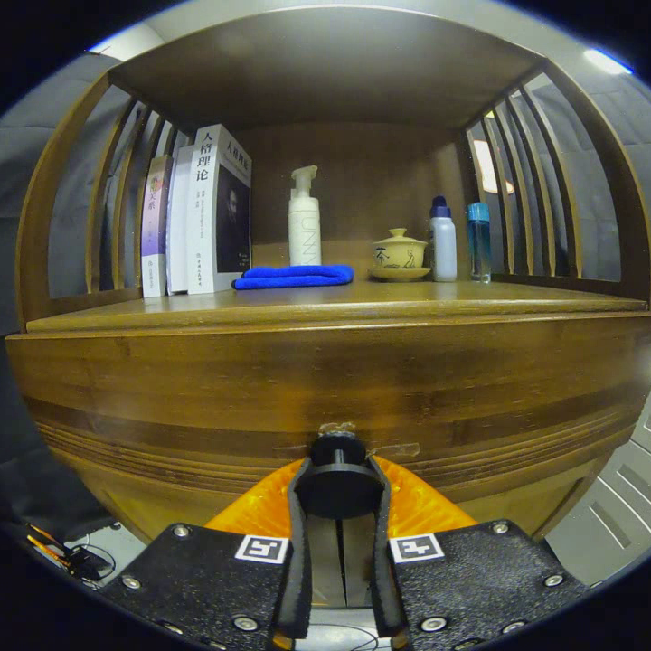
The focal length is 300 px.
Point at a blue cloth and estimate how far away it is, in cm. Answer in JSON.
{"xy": [294, 277], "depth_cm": 33.1}
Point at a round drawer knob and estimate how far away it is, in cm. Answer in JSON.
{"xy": [337, 484], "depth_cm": 10.6}
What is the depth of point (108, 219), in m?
0.243
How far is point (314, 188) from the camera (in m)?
0.444
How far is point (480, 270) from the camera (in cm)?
40.5
